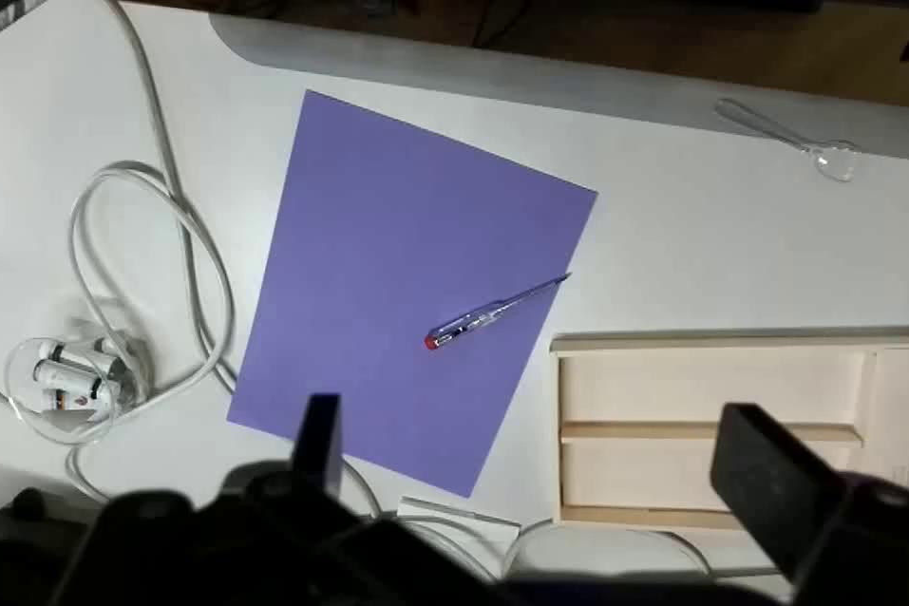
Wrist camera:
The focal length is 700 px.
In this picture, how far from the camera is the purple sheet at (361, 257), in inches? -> Somewhere near 24.9in.
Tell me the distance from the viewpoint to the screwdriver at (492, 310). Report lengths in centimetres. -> 62.4cm or so.
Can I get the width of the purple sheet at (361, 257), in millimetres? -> Probably around 260mm.
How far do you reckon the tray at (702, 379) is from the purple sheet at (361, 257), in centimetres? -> Close to 31.8cm.
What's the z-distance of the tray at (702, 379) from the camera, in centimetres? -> The depth is 60.6cm.
